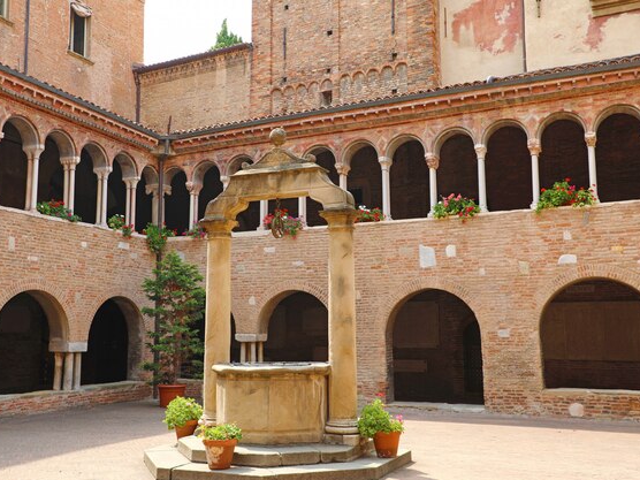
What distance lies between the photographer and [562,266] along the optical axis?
14.2m

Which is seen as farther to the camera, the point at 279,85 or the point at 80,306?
the point at 279,85

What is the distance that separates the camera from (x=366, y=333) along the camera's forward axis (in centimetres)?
1572

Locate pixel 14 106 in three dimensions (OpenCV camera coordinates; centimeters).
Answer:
(-653, -285, 1438)

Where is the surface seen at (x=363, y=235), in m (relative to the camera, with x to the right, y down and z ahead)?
(1.02, -0.11, 16.08)

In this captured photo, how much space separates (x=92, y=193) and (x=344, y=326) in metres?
13.4

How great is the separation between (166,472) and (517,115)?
11.0 meters

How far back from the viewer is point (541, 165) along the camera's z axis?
17.8 meters

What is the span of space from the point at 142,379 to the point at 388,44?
12153 mm

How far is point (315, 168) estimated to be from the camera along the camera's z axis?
31.1 feet

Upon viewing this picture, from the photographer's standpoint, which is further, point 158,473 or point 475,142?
point 475,142

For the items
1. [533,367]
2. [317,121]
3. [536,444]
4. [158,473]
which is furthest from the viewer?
[317,121]

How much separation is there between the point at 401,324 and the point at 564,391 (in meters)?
6.07

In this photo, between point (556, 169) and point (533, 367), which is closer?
point (533, 367)

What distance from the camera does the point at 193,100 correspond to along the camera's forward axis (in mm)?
23734

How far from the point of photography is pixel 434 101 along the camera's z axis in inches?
612

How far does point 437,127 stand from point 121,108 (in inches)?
500

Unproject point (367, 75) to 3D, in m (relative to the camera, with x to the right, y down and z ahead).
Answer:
(1.48, -5.09, 21.02)

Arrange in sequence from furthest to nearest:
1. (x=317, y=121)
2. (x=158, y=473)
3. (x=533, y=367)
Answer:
1. (x=317, y=121)
2. (x=533, y=367)
3. (x=158, y=473)

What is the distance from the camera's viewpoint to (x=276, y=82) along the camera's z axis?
72.8 feet

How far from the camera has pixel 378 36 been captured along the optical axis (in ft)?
68.7

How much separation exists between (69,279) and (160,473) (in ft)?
28.4

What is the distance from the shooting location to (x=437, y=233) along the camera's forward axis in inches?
603
